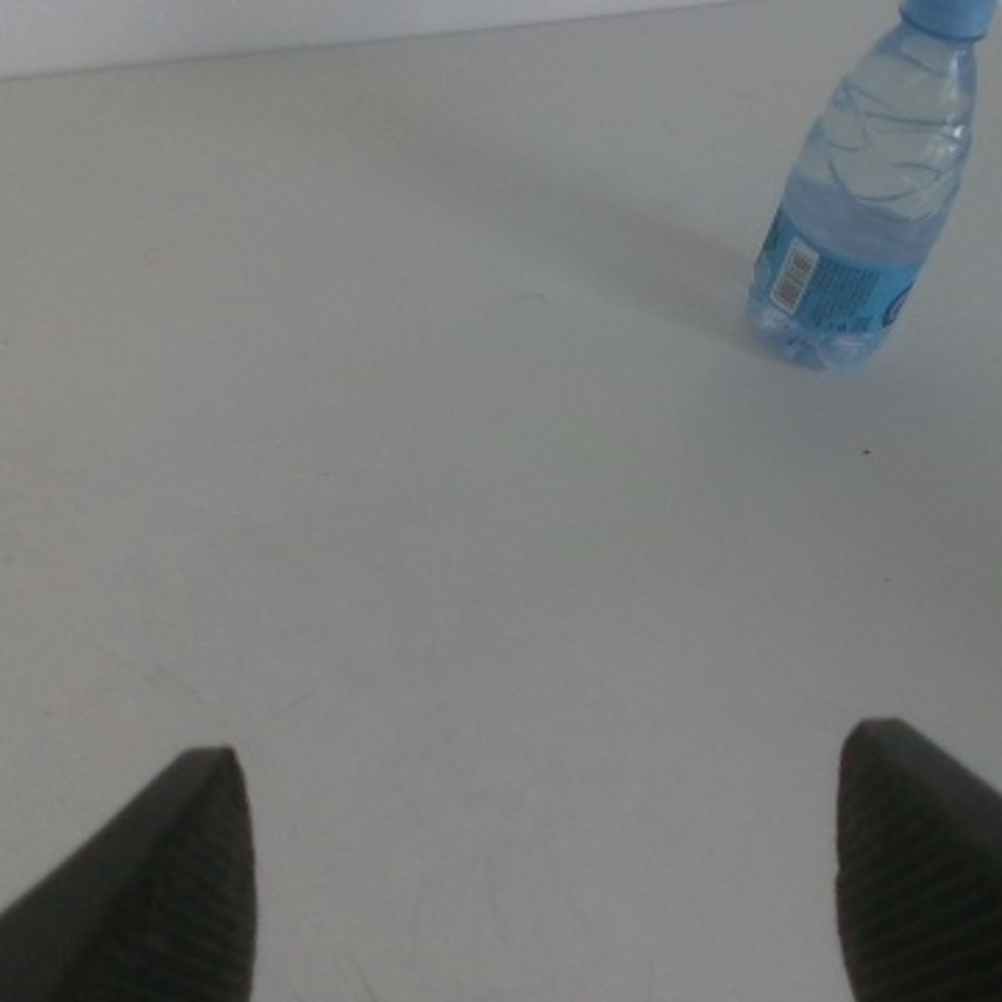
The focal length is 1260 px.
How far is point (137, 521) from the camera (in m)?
0.43
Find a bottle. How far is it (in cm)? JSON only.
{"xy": [889, 143], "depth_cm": 46.9}
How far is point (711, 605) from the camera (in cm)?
44.5
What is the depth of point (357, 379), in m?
0.49
